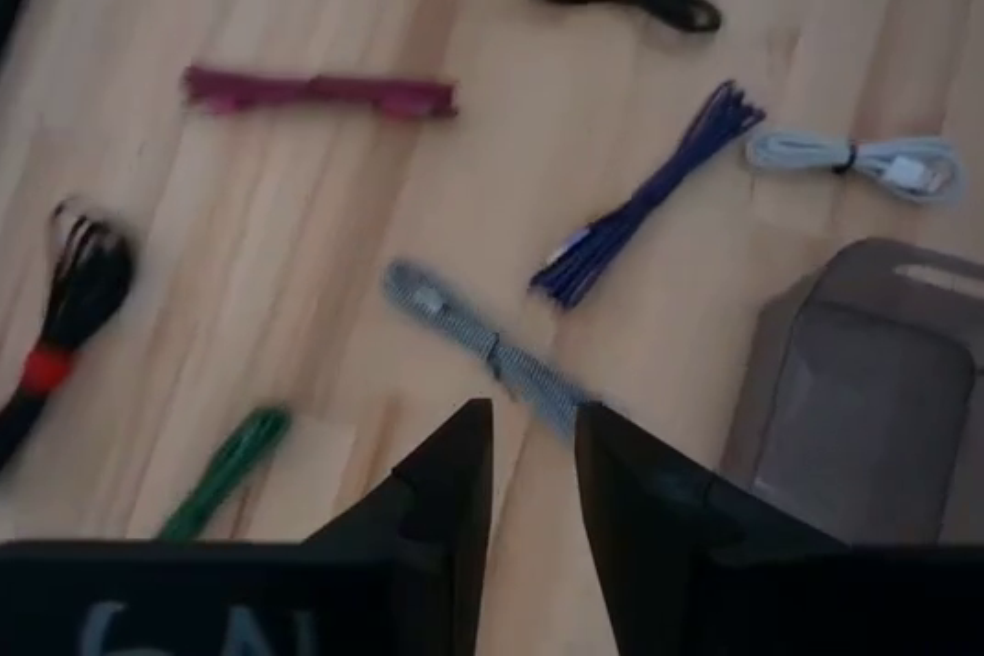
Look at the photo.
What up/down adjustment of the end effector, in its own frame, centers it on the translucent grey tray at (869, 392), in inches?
Down: 3.6 in

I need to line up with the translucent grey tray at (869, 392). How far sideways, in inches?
Right: 8.1 in

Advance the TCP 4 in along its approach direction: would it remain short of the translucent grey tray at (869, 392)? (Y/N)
Y

